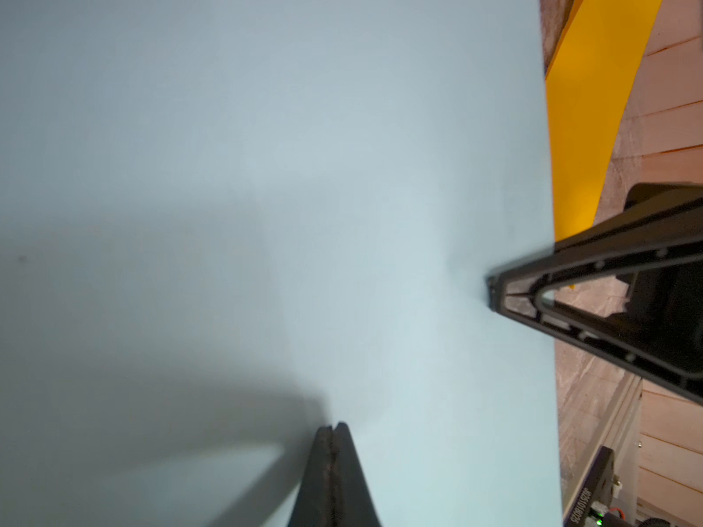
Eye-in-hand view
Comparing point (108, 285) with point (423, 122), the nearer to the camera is point (108, 285).
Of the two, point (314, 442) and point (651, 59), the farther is point (651, 59).
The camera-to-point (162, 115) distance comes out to 2.4 in.
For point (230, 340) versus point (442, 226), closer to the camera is point (230, 340).
